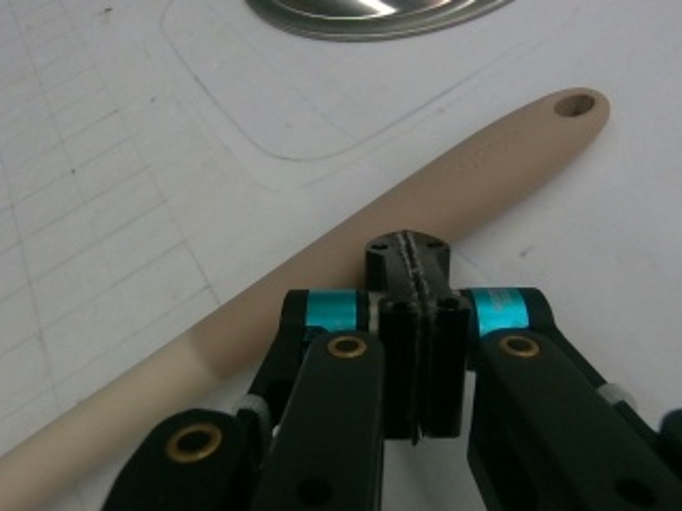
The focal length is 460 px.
Q: Now determine: pixel (580,77) or pixel (24,426), which is farther from the camera?
A: Pixel (580,77)
Q: Quick one: pixel (111,203) nearer the lens than pixel (133,488)?
A: No
Q: How far back from the lens is pixel (576,245), in cm?
A: 11.1 cm
Q: What's the 3D distance pixel (589,250) to pixel (24,426), in cm?
A: 14.7 cm
Q: Which is nearer to the camera, would you say: pixel (589,250) or pixel (397,294)?
A: Pixel (397,294)
Q: Find the real distance, not the image one, between pixel (133,488) and pixel (397,294). I need it in cm.
A: 4.5 cm
Q: Kindly provide the distance between pixel (576,245) and pixel (111,203). I need it in cm.
A: 14.1 cm
